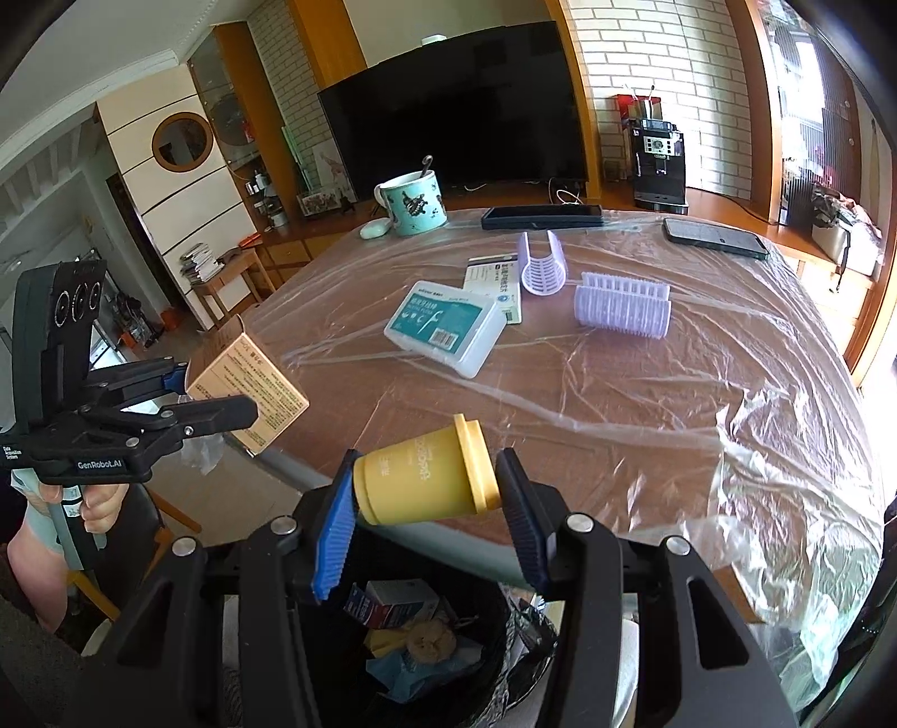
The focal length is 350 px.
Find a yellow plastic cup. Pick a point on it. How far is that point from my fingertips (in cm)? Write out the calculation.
Where the fingertips would meet: at (434, 471), depth ≈ 12.9 cm
Yellow plastic cup: at (440, 474), depth ≈ 9.6 cm
Ahead = object depth − fingertip depth = 9.6 − 12.9 = -3.3 cm
Right of the fingertips ≈ 0.2 cm
Down from the fingertips ≈ -0.9 cm
Straight-line distance = √(ahead² + right² + down²) = √((-3.3)² + 0.2² + (-0.9)²) = 3.4 cm
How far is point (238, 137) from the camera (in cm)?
190.5
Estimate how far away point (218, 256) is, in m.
2.231
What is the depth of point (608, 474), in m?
0.158
